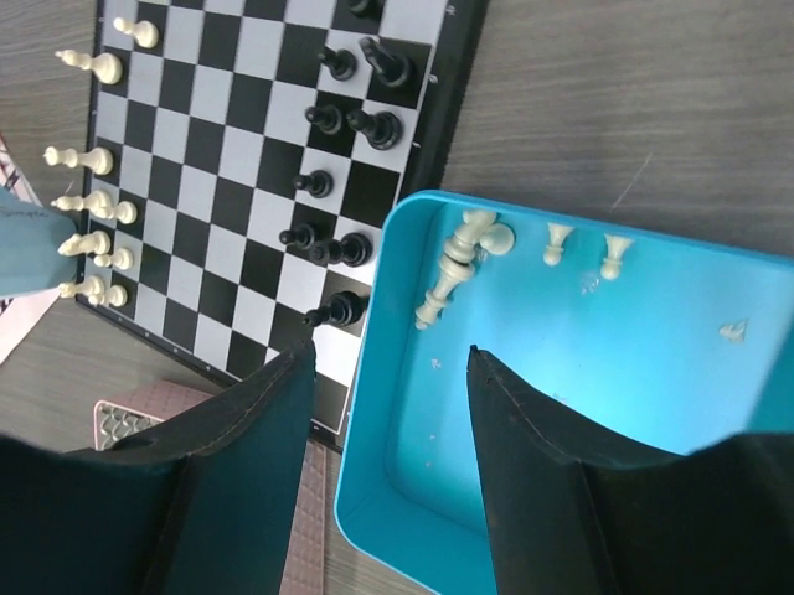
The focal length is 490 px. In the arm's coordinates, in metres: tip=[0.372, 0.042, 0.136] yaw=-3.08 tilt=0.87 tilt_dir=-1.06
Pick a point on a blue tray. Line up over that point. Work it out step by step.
Blue tray: at (671, 352)
Spot straight below the gripper: (496, 309)
Error right in the picture ≈ 0.082 m
Error up in the picture ≈ -0.013 m
Picture right, in the arm's axes = (cos(yaw), sin(yaw)) = (cos(-3.08), sin(-3.08)) = (-0.998, -0.062)
Picture up, in the arm's axes = (-sin(yaw), cos(yaw)) = (0.062, -0.998)
Move = error right × picture right + error up × picture up = 0.082 × (-0.998, -0.062) + (-0.013) × (0.062, -0.998) = (-0.083, 0.008) m
Goal = tip + move = (0.372, 0.042) + (-0.083, 0.008) = (0.289, 0.050) m
Length of the move = √((-0.083)² + 0.008²) = 0.083 m
Lined up before moving (within 0.02 m)? 0.083 ≥ 0.02, so no
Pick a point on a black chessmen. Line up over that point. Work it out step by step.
Black chessmen: at (381, 129)
Spot straight below the gripper: (496, 309)
Error right in the picture ≈ -0.053 m
Error up in the picture ≈ 0.090 m
Picture right, in the arm's axes = (cos(yaw), sin(yaw)) = (cos(-3.08), sin(-3.08)) = (-0.998, -0.062)
Picture up, in the arm's axes = (-sin(yaw), cos(yaw)) = (0.062, -0.998)
Move = error right × picture right + error up × picture up = -0.053 × (-0.998, -0.062) + 0.090 × (0.062, -0.998) = (0.058, -0.087) m
Goal = tip + move = (0.372, 0.042) + (0.058, -0.087) = (0.430, -0.045) m
Length of the move = √(0.058² + (-0.087)²) = 0.105 m
Lined up before moving (within 0.02 m)? 0.105 ≥ 0.02, so no
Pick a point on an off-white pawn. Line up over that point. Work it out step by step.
Off-white pawn: at (144, 31)
Spot straight below the gripper: (496, 309)
Error right in the picture ≈ -0.230 m
Error up in the picture ≈ 0.169 m
Picture right, in the arm's axes = (cos(yaw), sin(yaw)) = (cos(-3.08), sin(-3.08)) = (-0.998, -0.062)
Picture up, in the arm's axes = (-sin(yaw), cos(yaw)) = (0.062, -0.998)
Move = error right × picture right + error up × picture up = -0.230 × (-0.998, -0.062) + 0.169 × (0.062, -0.998) = (0.240, -0.154) m
Goal = tip + move = (0.372, 0.042) + (0.240, -0.154) = (0.612, -0.112) m
Length of the move = √(0.240² + (-0.154)²) = 0.285 m
Lined up before moving (within 0.02 m)? 0.285 ≥ 0.02, so no
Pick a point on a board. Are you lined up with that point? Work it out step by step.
Board: at (207, 135)
Spot straight below the gripper: (496, 309)
Error right in the picture ≈ -0.185 m
Error up in the picture ≈ 0.102 m
Picture right, in the arm's axes = (cos(yaw), sin(yaw)) = (cos(-3.08), sin(-3.08)) = (-0.998, -0.062)
Picture up, in the arm's axes = (-sin(yaw), cos(yaw)) = (0.062, -0.998)
Move = error right × picture right + error up × picture up = -0.185 × (-0.998, -0.062) + 0.102 × (0.062, -0.998) = (0.191, -0.090) m
Goal = tip + move = (0.372, 0.042) + (0.191, -0.090) = (0.563, -0.048) m
Length of the move = √(0.191² + (-0.090)²) = 0.211 m
Lined up (within 0.02 m)? 0.211 ≥ 0.02, so no
